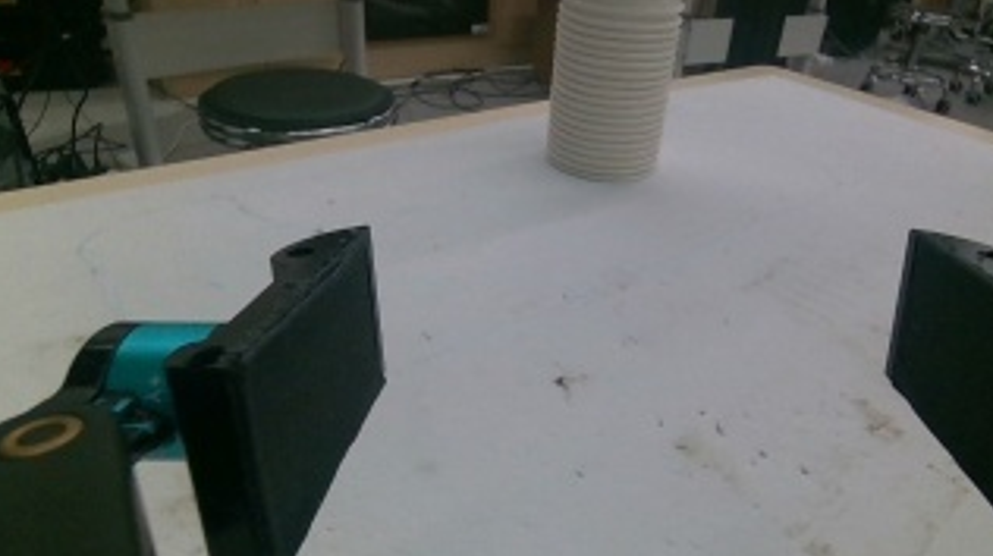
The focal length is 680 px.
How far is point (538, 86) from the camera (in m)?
2.784
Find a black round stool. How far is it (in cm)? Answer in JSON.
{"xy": [268, 108], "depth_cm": 107.9}
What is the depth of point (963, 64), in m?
3.388
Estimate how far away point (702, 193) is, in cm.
41.7
